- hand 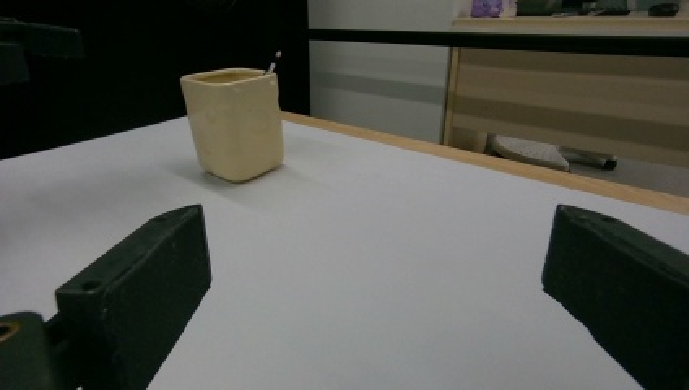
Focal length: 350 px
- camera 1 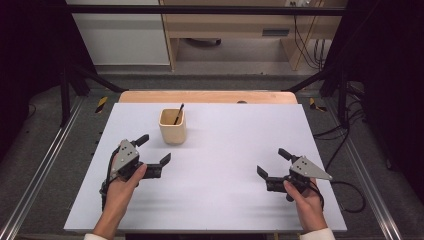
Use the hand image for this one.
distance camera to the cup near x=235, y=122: 0.36 m
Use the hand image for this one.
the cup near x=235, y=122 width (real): 0.10 m
